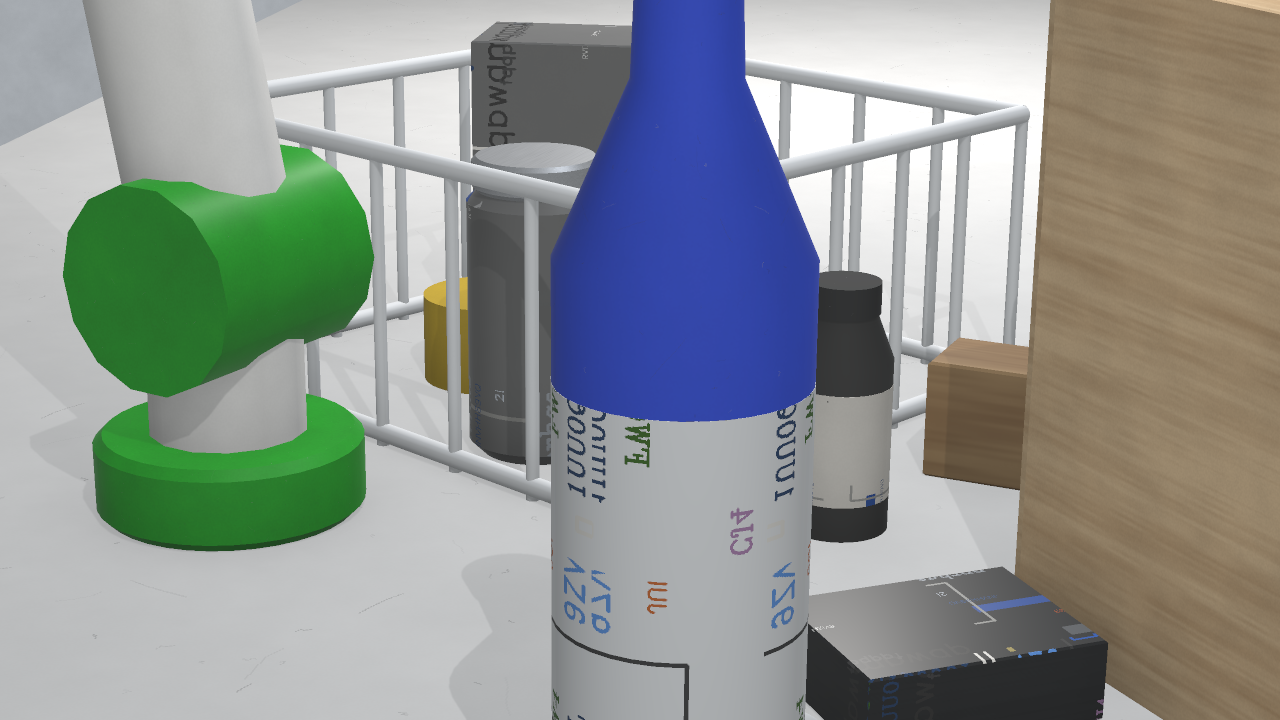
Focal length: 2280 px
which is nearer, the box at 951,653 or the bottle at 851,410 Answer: The box
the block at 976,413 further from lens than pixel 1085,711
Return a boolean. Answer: True
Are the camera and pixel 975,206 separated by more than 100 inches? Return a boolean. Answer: False
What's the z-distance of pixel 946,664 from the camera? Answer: 29.7 inches
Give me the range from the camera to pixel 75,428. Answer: 41.8 inches
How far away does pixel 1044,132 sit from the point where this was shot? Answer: 31.9 inches
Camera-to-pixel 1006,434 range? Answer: 38.9 inches
